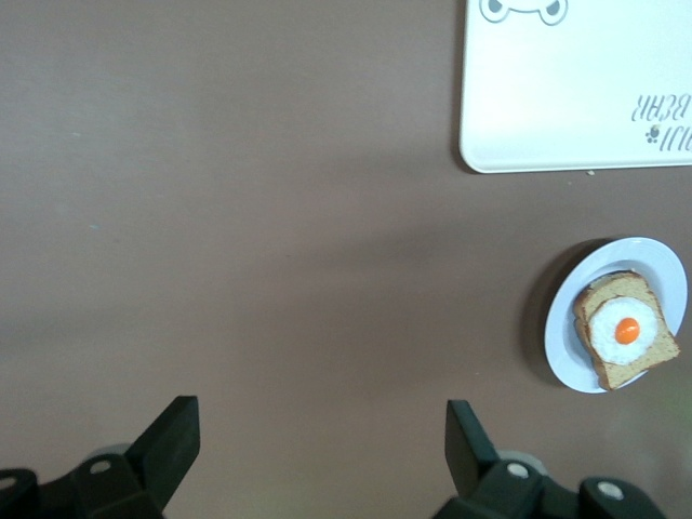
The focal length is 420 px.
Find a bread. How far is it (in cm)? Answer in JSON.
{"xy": [623, 283], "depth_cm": 54.3}
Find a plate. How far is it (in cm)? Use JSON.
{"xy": [644, 256], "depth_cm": 53.3}
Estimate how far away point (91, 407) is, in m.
0.447
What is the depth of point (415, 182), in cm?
46.6
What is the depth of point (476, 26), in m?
0.433
